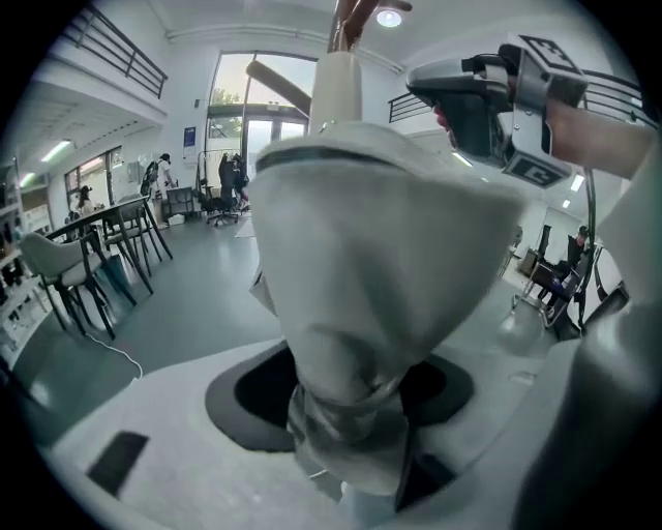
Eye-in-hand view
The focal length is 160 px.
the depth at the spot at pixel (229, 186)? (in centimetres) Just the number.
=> 236.6
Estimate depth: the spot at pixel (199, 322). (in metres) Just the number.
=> 0.773
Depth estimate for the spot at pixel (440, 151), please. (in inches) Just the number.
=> 139.5
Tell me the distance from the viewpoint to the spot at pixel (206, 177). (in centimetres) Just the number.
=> 273.6
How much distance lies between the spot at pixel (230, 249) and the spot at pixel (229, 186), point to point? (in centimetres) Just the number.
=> 158.6
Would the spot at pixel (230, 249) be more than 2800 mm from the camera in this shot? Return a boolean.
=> False
